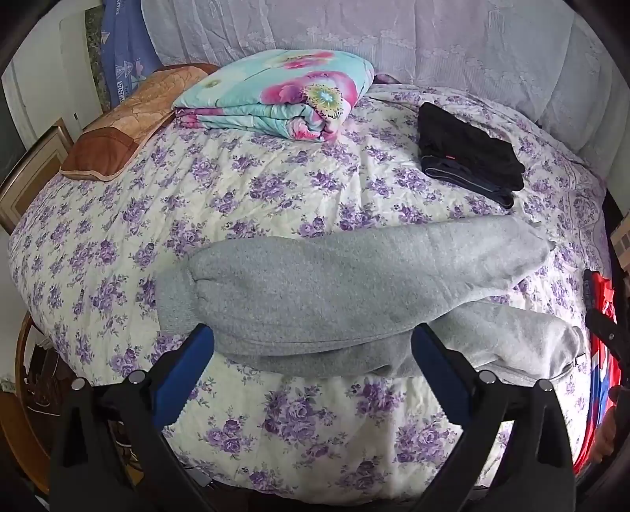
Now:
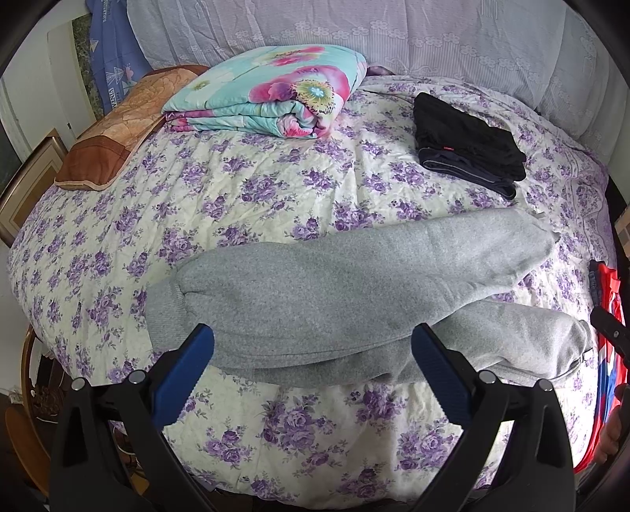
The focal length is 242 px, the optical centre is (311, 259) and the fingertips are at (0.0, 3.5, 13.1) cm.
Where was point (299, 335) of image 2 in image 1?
[306, 324]
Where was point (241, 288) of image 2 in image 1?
[252, 276]
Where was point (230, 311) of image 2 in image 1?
[241, 298]
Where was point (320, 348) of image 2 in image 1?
[326, 337]
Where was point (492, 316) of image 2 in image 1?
[488, 316]
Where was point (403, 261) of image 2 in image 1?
[404, 261]
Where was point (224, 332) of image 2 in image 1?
[235, 318]
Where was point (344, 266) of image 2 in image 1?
[349, 262]
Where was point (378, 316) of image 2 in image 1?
[381, 310]
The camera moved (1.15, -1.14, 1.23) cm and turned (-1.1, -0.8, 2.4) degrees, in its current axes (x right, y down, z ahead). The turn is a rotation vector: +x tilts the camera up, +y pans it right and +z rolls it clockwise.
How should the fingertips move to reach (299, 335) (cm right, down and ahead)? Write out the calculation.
Match in image 1: (306, 324)
Lens distortion: too large to triangulate
Depth ≈ 20.1 cm
Right of the camera ≈ -1.1 cm
Down from the camera ≈ 6.5 cm
Offset = (right, down, depth) - fingertips = (-1.1, 6.5, 20.1) - (0.0, 3.5, 13.1) = (-1.1, 3.0, 7.0) cm
Would the fingertips close on that exact spot? no
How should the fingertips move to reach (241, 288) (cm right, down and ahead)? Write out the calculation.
Match in image 1: (252, 276)
Lens distortion: too large to triangulate
Depth ≈ 20.3 cm
Right of the camera ≈ -6.1 cm
Down from the camera ≈ 2.5 cm
Offset = (right, down, depth) - fingertips = (-6.1, 2.5, 20.3) - (0.0, 3.5, 13.1) = (-6.1, -1.0, 7.2) cm
Would the fingertips close on that exact spot? no
